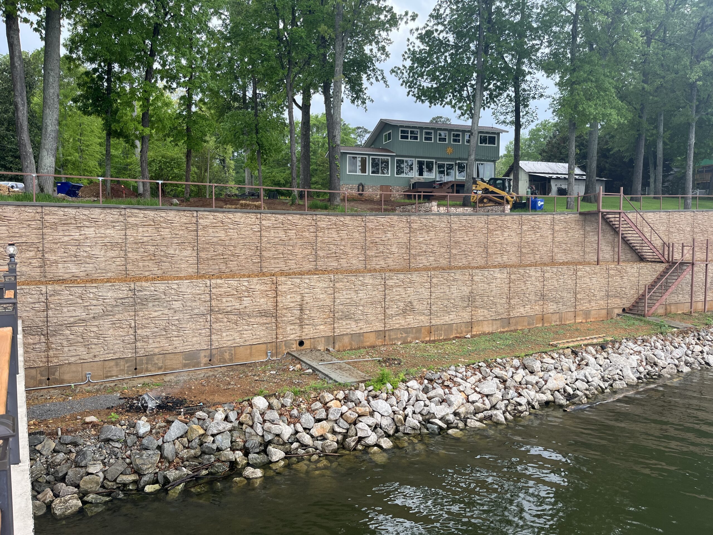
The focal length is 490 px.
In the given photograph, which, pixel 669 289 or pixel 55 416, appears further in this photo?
pixel 669 289

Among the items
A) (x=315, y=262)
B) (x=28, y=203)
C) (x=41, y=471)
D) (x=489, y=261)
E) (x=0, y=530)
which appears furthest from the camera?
(x=489, y=261)

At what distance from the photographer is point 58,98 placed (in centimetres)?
2017

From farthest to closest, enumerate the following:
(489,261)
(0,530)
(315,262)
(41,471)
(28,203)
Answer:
1. (489,261)
2. (315,262)
3. (28,203)
4. (41,471)
5. (0,530)

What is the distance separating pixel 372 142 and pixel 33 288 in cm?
3734

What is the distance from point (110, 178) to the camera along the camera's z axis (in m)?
16.0

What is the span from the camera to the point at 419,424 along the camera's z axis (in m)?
13.0

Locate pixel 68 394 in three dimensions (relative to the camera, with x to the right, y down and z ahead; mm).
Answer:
(-7148, 3157, 12266)

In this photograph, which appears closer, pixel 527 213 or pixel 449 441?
pixel 449 441

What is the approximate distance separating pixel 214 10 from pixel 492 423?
1202 inches

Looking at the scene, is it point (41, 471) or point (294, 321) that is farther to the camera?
point (294, 321)

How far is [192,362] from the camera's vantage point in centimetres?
1453

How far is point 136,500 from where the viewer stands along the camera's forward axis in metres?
9.41

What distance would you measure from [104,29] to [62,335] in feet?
53.5

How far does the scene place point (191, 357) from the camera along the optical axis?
47.6ft

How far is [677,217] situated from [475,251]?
14.6 m

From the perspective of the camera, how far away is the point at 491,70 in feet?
103

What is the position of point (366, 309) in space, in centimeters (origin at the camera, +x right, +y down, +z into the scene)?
(37, 149, 1752)

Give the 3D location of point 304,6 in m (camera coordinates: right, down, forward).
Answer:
(-2.94, -14.69, 27.78)

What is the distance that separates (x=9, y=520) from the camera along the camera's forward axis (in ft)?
7.75

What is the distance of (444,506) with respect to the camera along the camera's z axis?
31.2 ft

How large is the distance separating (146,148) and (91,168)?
2330cm

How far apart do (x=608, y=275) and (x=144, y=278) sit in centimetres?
2024
